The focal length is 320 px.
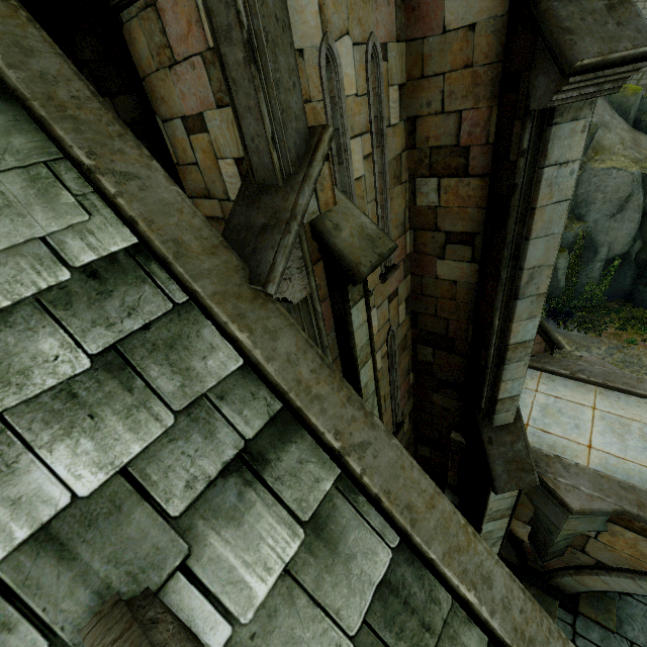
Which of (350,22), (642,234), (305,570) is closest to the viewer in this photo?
(305,570)

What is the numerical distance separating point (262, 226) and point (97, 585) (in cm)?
283

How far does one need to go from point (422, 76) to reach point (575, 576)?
1192 centimetres

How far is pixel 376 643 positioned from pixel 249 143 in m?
4.40

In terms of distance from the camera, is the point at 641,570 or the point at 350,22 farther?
the point at 641,570

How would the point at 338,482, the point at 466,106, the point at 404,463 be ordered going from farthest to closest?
the point at 466,106, the point at 404,463, the point at 338,482

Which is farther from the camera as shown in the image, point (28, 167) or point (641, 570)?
point (641, 570)

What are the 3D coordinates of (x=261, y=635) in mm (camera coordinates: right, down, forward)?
(-422, 2118, 2197)

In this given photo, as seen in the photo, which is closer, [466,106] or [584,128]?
[584,128]

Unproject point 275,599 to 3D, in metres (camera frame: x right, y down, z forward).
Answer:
(-0.34, 1.98, 2.32)

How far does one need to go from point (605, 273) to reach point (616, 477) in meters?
18.0

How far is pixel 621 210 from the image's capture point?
1775cm

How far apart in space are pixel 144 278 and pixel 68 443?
4.20 ft

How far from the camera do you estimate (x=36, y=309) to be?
87.2 inches

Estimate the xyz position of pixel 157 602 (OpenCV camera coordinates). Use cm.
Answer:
(-99, 165, 192)

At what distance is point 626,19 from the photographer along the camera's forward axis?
3.13 meters

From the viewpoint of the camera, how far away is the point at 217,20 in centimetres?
256

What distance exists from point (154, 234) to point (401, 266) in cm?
446

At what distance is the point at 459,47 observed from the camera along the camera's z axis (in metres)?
4.16

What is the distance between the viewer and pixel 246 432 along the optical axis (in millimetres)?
2621

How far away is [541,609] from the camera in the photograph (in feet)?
10.8

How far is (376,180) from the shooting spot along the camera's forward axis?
4.62 metres

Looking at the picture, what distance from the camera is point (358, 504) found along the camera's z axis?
288 cm
